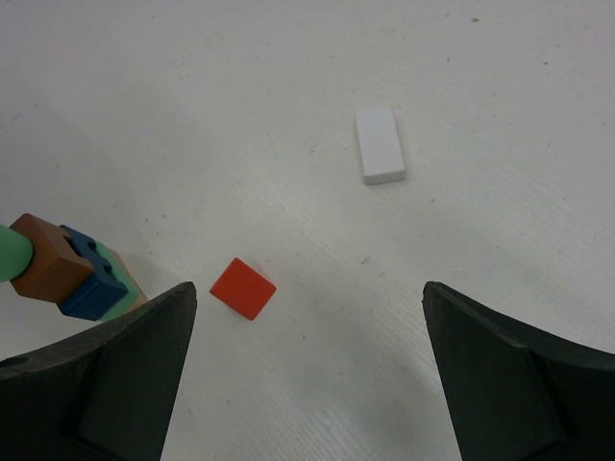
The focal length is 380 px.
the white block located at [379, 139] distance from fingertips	0.17 m
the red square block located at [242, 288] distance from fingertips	0.12 m
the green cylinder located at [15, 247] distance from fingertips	0.17 m
